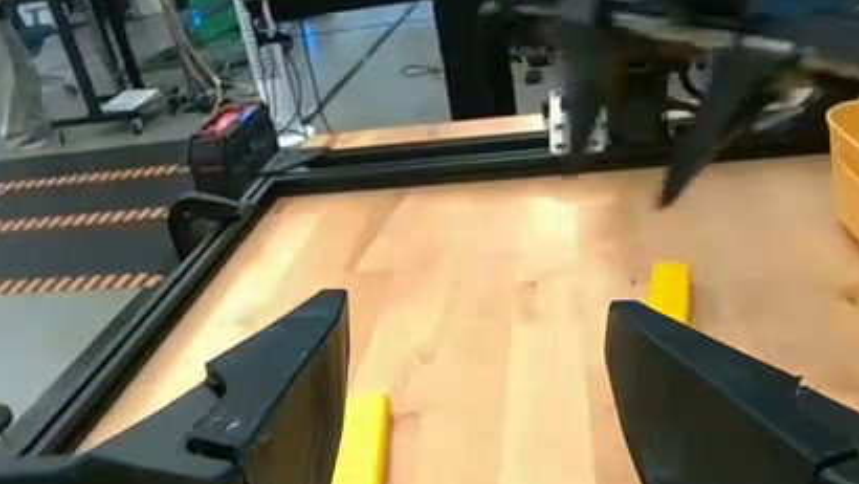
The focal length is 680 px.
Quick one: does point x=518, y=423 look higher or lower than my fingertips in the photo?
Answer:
lower
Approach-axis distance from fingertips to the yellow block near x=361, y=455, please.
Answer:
7.3 inches
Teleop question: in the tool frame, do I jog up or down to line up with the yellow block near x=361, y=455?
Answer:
down
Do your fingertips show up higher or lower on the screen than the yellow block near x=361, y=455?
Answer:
higher
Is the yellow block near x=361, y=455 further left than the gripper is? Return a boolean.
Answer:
true
